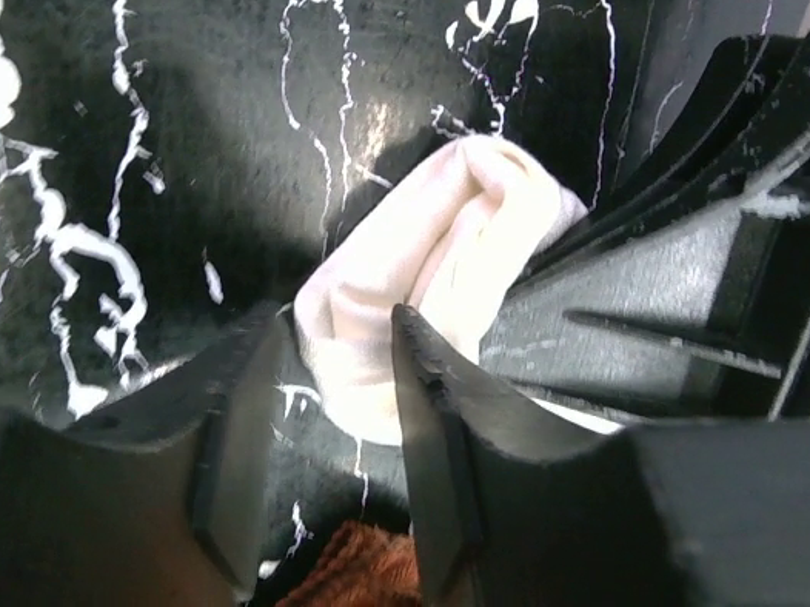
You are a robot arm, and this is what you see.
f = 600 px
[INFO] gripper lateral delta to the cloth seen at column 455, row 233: 2.8cm right
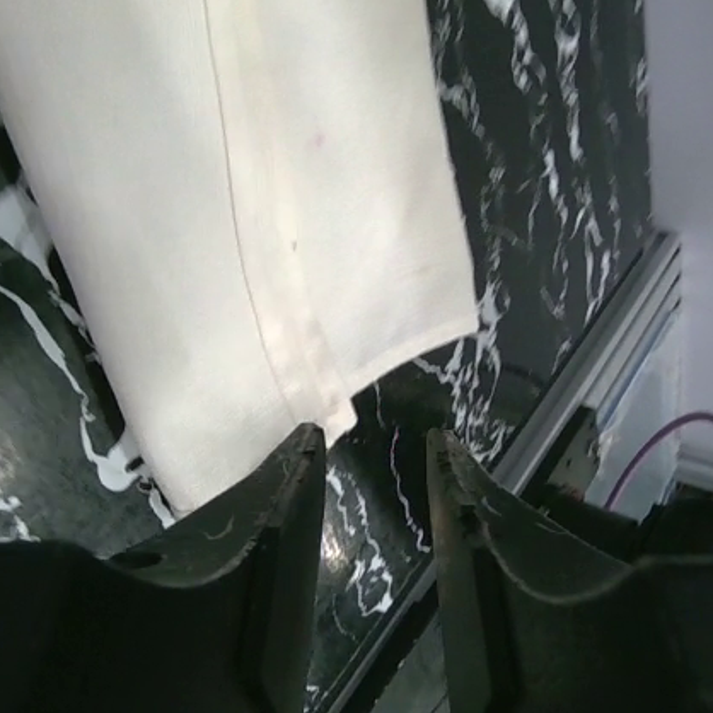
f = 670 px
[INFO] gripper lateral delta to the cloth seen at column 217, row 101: 5.1cm left
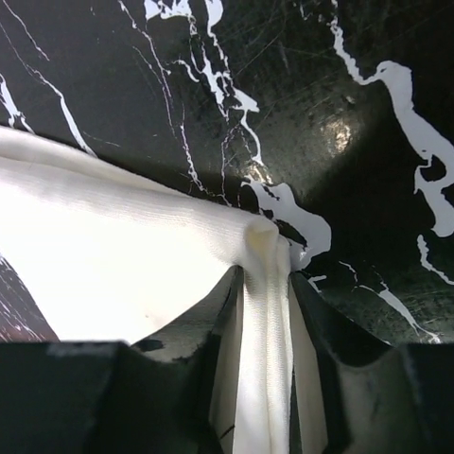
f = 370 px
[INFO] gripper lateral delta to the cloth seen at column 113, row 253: 7.9cm left
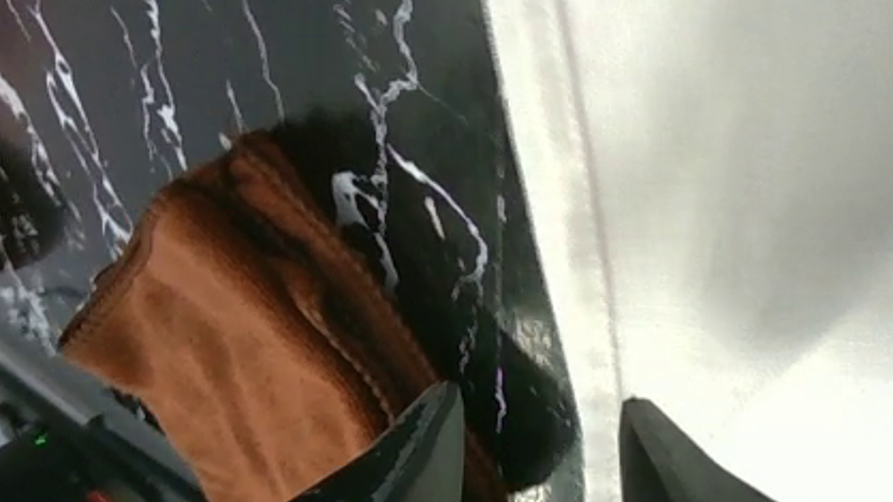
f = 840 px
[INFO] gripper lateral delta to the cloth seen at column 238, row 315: 9.1cm left
